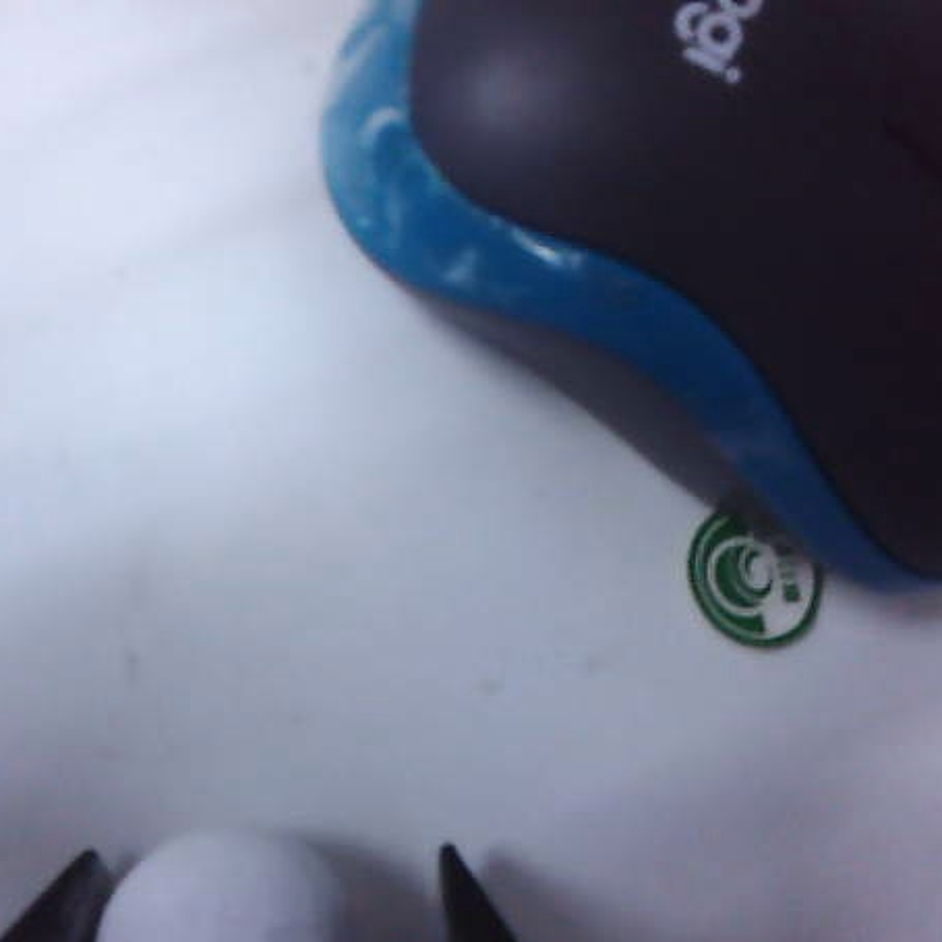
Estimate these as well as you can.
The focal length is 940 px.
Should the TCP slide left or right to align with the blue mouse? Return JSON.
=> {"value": "right"}
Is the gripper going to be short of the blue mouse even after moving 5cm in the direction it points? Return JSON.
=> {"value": false}
